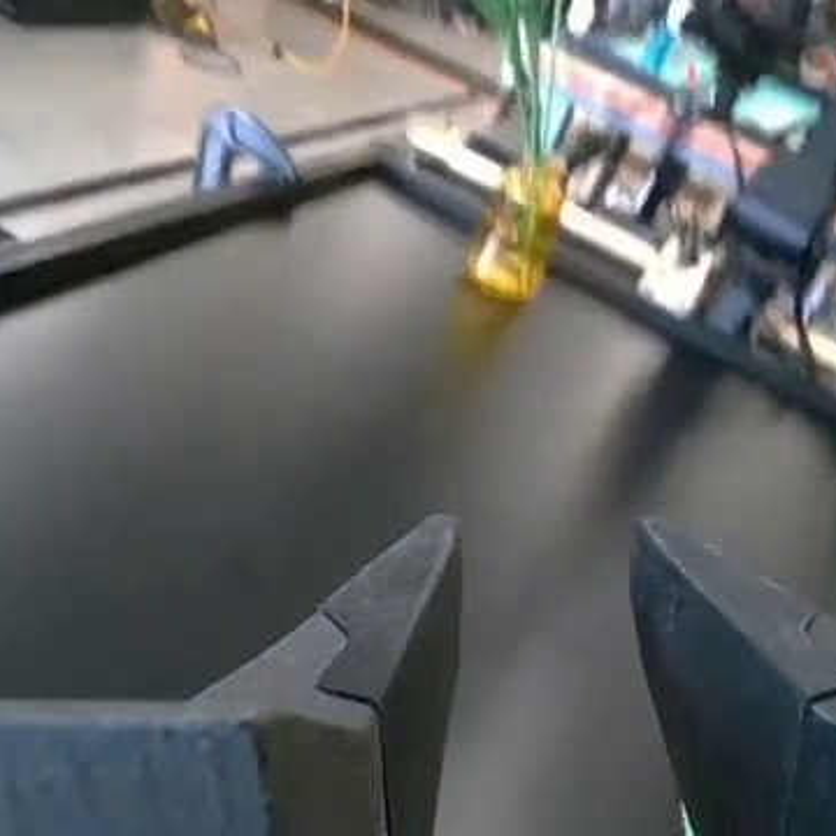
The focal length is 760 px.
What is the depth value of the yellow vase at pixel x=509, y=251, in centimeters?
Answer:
61.3 cm.
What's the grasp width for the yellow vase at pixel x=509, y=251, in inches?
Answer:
2.2 in.
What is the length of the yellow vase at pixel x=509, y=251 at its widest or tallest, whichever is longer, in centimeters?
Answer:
10.8 cm.
